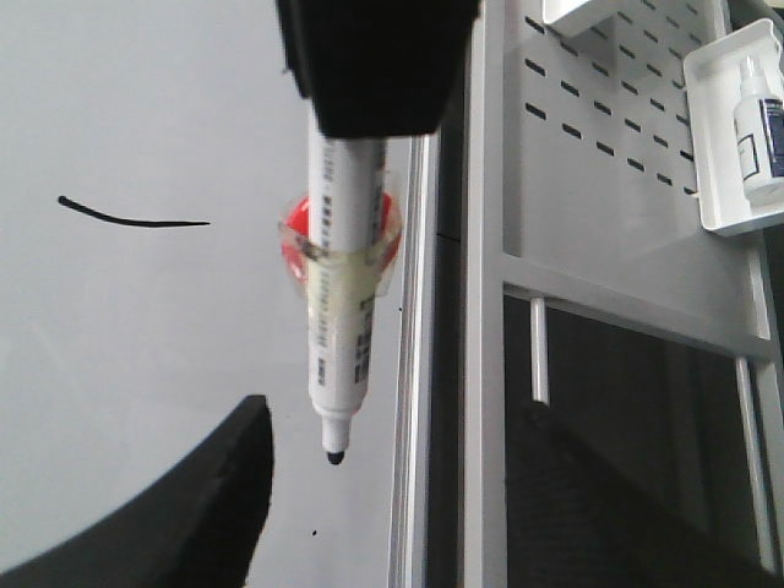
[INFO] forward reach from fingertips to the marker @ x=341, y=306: 19 mm
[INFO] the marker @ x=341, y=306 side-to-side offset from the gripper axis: left 10 mm
